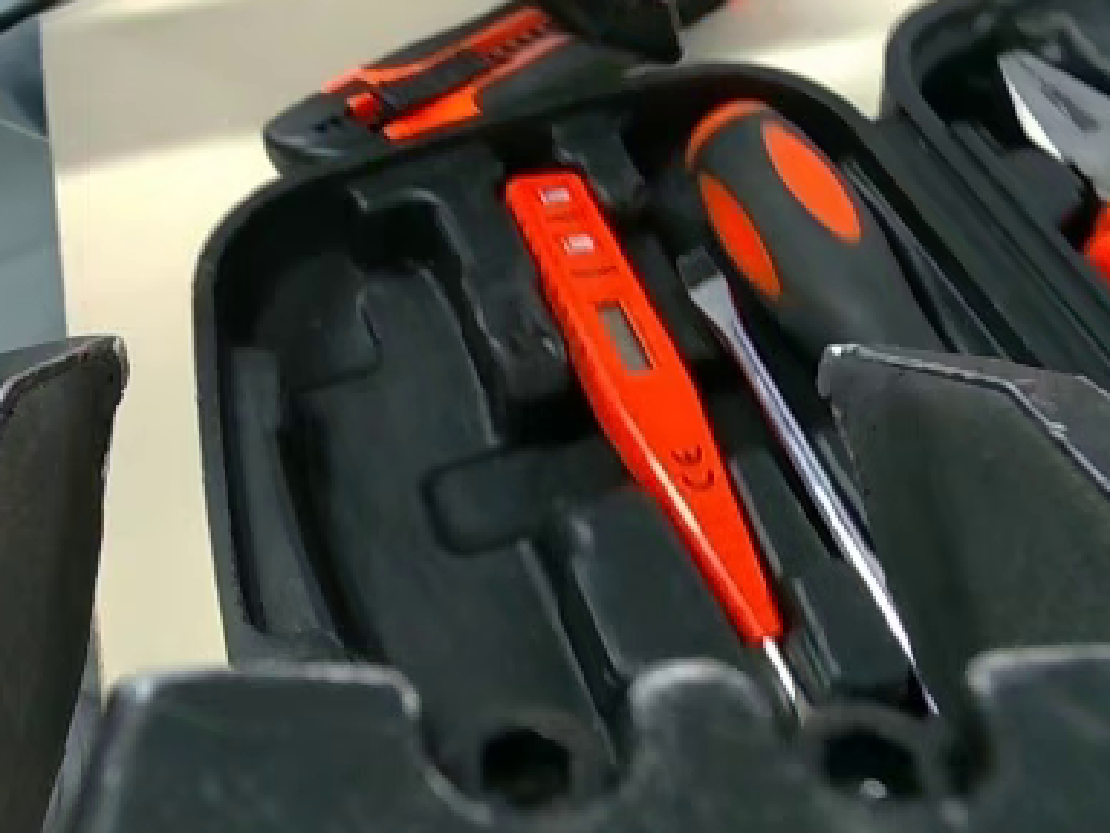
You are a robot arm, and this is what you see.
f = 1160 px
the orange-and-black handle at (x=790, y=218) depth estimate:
22 cm.
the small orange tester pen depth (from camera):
21 cm.
